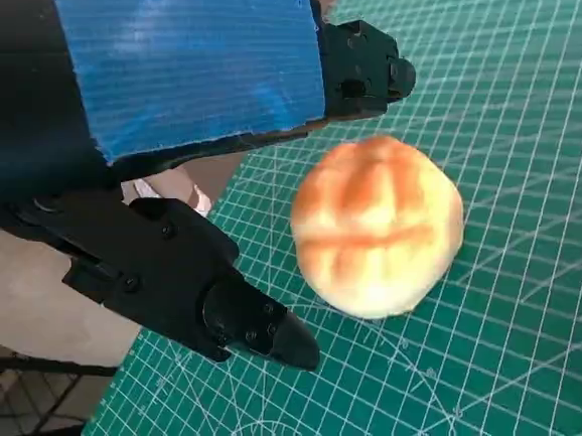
1. Please work out how wide the round pale bread roll is. (Unit: centimeters) Round it.
It's about 7 centimeters across.
2. Guess how far the round pale bread roll is from the lens. (Unit: centimeters) Round it.
It's about 15 centimeters away.
